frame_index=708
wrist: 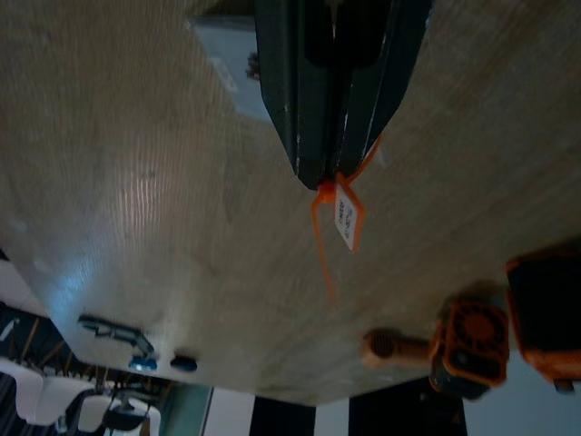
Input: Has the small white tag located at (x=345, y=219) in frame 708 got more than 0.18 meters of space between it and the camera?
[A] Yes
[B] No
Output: [B]
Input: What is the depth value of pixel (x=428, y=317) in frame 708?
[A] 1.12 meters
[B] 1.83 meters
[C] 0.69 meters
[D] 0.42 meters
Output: [D]
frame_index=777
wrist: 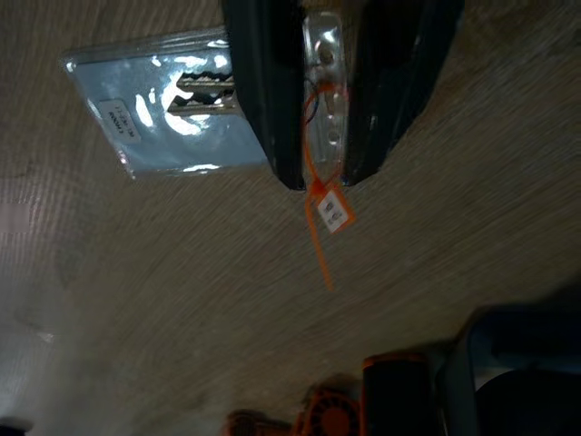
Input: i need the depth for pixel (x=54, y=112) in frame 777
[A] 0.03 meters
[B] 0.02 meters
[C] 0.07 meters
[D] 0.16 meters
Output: [D]
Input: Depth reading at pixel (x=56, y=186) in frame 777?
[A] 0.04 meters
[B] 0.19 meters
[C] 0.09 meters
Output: [B]
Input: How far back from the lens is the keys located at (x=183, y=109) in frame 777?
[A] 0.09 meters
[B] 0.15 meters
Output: [B]
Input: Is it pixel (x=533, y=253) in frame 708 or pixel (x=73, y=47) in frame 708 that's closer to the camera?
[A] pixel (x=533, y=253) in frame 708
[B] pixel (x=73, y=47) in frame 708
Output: [B]
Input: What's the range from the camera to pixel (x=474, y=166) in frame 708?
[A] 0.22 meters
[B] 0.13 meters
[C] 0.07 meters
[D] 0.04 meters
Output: [A]
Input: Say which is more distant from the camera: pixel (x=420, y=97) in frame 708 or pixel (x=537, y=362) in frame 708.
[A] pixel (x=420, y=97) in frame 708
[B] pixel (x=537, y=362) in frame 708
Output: [B]
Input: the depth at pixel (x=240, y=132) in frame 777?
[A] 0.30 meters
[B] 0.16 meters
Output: [B]
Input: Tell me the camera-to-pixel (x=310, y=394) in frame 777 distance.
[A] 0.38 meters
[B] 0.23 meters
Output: [A]
